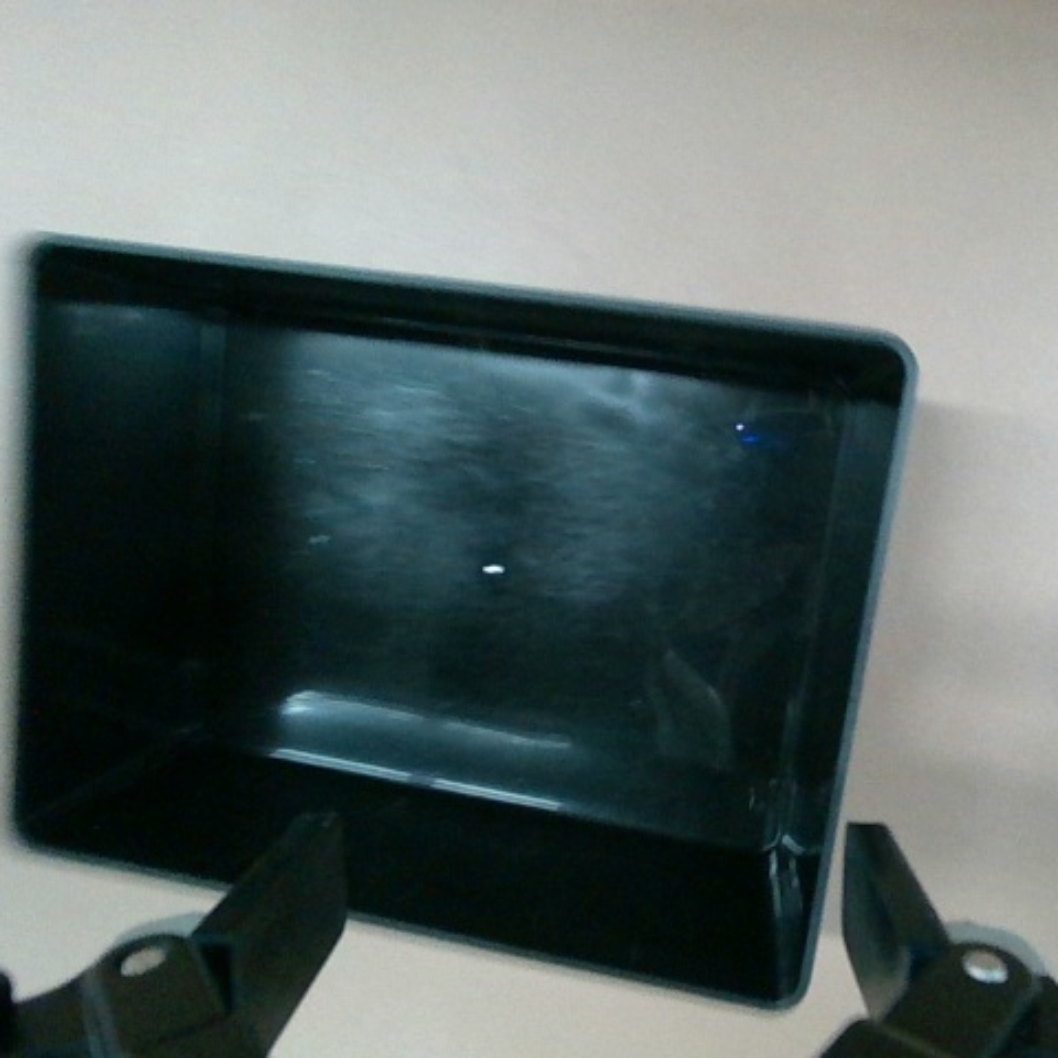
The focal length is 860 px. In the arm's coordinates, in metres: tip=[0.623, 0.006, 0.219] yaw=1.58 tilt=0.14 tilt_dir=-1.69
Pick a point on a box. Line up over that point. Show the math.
Box: at (452, 574)
Where the gripper would land: (693, 624)
Gap right in the image ≈ -0.107 m
Gap up in the image ≈ 0.022 m
Image right, in the arm's axes = (cos(yaw), sin(yaw)) = (cos(1.58), sin(1.58)) = (-0.009, 1.000)
Image up, in the arm's axes = (-sin(yaw), cos(yaw)) = (-1.000, -0.009)
Move = gap right × image right + gap up × image up = -0.107 × (-0.009, 1.000) + 0.022 × (-1.000, -0.009) = (-0.021, -0.107) m
Target = tip + move = (0.623, 0.006) + (-0.021, -0.107) = (0.602, -0.101) m
Length of the move = √((-0.021)² + (-0.107)²) = 0.109 m
Lined up already (within 0.02 m)? 0.109 ≥ 0.02, so no
